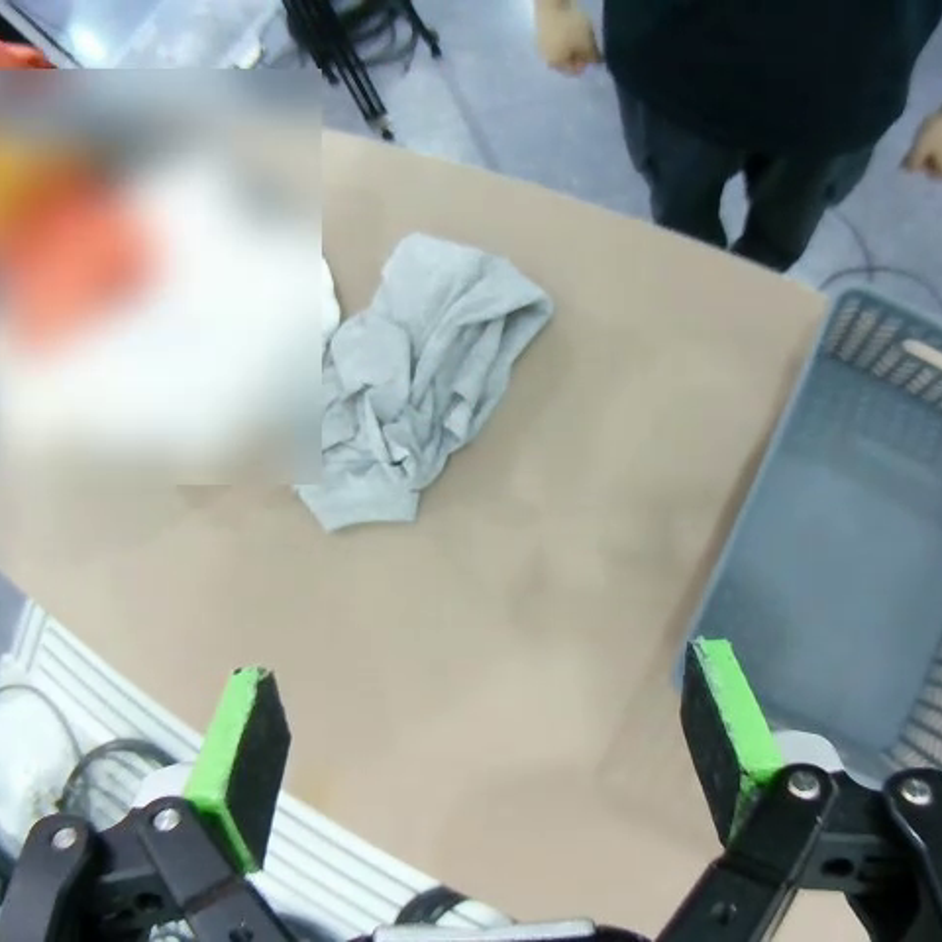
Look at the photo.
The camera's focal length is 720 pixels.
What is the longest dimension of the grey garment at pixel (417, 367)?

10.4 inches

Camera distance of the grey basket at pixel (874, 593)?

20.6 inches

